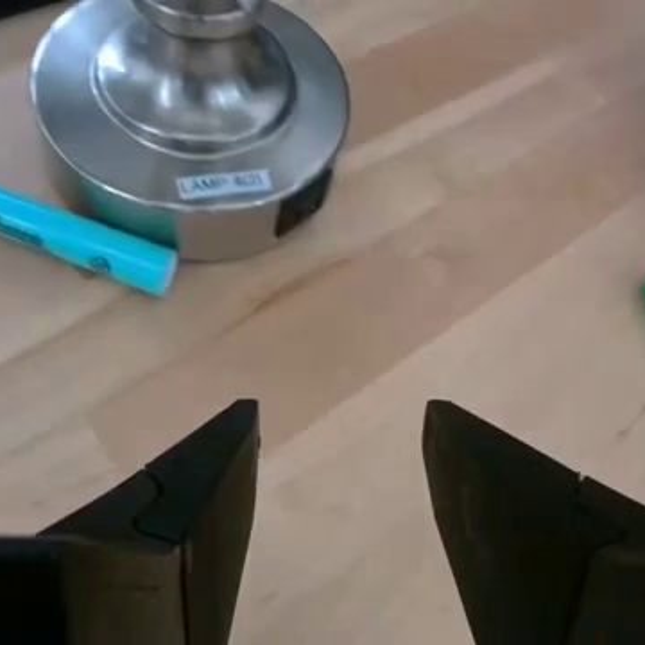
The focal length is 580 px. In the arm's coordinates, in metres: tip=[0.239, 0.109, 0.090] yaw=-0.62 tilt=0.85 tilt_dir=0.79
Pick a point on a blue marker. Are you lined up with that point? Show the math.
Blue marker: pixel (42, 226)
Where the gripper would land if it went straight down: (261, 522)
Error right in the picture: about -0.086 m
Error up in the picture: about 0.098 m
Picture right, in the arm's axes = (cos(yaw), sin(yaw)) = (cos(-0.62), sin(-0.62)) = (0.814, -0.581)
Picture up, in the arm's axes = (-sin(yaw), cos(yaw)) = (0.581, 0.814)
Move = error right * picture right + error up * picture up = -0.086 * (0.814, -0.581) + 0.098 * (0.581, 0.814) = (-0.013, 0.130) m
New position = tip + move = (0.239, 0.109) + (-0.013, 0.130) = (0.226, 0.239) m
Distance to move = sqrt((-0.013)^2 + 0.130^2) = 0.131 m
Lined up (within 0.02 m)? 0.131 >= 0.02, so no
